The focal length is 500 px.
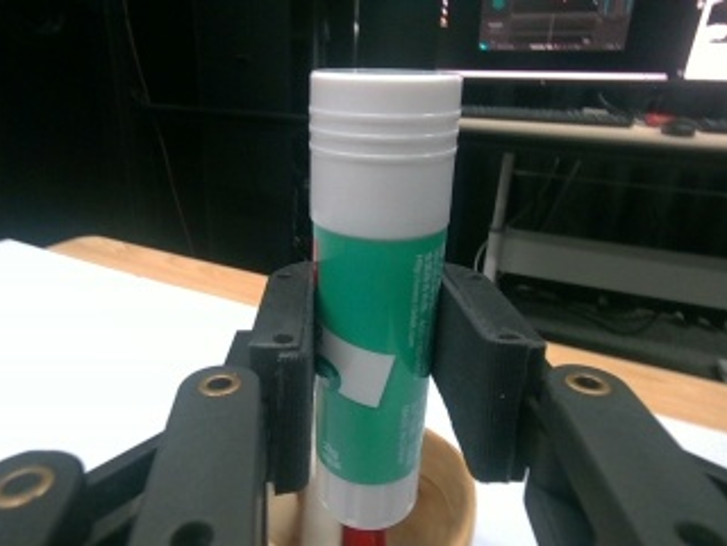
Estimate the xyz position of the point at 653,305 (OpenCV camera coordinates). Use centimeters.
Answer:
(111.1, 12.7, 199.3)

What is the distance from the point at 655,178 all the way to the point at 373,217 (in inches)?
79.65

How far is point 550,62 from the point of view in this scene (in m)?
1.409

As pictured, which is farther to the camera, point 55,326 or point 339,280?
point 55,326

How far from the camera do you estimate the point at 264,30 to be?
4.534 feet

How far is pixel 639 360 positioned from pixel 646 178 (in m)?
0.636

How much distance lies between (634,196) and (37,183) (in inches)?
74.86

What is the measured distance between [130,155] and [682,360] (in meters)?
1.837

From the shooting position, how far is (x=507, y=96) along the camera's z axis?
1524 mm

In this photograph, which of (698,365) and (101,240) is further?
(698,365)

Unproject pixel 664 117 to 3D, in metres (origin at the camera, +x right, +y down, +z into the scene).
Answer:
(0.771, -0.401, 1.329)

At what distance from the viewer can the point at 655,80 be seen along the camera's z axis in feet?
4.462

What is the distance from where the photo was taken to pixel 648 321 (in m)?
1.969

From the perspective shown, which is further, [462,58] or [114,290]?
[462,58]

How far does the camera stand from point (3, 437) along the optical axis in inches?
9.77

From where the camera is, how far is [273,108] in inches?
56.84

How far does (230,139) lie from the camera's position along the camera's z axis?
1442 millimetres
